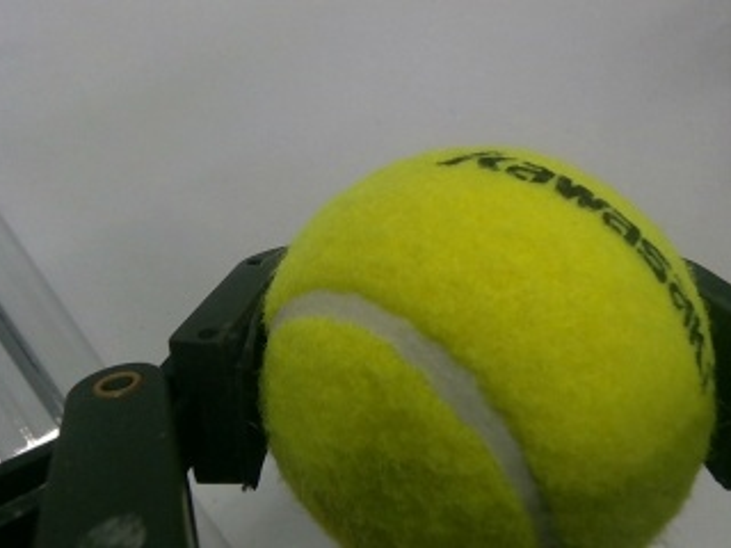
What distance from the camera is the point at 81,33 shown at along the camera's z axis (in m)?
0.220

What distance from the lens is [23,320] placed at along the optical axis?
180 mm

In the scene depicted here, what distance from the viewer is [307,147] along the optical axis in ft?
0.713

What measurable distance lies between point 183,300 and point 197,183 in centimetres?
4.8

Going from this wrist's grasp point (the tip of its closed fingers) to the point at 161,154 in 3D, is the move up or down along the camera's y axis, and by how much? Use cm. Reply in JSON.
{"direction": "up", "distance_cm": 5.0}

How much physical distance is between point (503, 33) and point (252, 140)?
0.478 ft

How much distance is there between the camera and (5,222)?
0.190 m

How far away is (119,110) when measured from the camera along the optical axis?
21.1 centimetres

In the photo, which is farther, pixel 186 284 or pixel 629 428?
pixel 186 284

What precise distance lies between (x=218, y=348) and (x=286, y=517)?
0.124 m

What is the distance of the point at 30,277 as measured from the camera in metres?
0.185

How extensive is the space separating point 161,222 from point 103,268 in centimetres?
2.6

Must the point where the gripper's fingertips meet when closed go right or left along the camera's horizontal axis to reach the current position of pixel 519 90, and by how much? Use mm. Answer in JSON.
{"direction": "right", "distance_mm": 58}

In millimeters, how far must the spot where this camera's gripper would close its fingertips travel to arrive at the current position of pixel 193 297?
116

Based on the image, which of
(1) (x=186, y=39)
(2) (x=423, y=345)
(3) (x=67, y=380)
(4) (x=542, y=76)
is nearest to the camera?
(2) (x=423, y=345)

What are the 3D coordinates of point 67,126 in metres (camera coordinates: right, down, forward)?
(-0.117, -0.058, 0.206)

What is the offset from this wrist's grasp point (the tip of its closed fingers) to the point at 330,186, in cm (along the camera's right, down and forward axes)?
(-3.5, -3.9, 10.3)

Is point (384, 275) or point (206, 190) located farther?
point (206, 190)

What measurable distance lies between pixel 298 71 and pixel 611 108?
162 mm

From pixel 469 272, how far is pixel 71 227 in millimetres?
191

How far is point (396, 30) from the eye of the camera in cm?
24.5

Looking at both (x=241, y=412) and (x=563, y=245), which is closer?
(x=563, y=245)

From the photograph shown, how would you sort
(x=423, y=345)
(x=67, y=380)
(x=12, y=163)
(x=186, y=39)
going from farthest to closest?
(x=186, y=39) > (x=12, y=163) > (x=67, y=380) > (x=423, y=345)

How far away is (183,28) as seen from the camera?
0.749 ft

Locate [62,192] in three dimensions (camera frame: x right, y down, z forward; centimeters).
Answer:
(-11.3, -3.1, 19.7)

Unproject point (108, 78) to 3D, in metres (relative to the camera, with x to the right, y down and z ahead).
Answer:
(-0.106, -0.081, 0.215)

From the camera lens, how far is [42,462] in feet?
0.217
